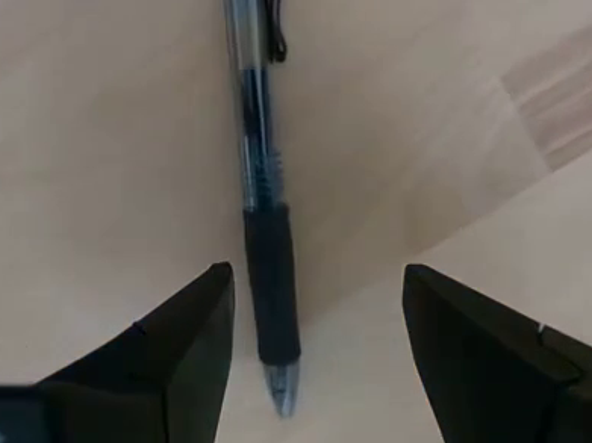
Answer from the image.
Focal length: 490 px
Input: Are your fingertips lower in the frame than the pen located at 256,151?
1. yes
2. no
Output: 1
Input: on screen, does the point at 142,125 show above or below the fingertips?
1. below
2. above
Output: 2
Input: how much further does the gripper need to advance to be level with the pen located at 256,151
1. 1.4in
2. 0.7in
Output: 2
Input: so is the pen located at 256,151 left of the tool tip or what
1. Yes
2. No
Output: 1
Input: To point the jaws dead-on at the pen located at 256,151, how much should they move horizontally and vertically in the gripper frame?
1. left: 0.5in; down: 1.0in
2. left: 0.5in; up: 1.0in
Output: 2
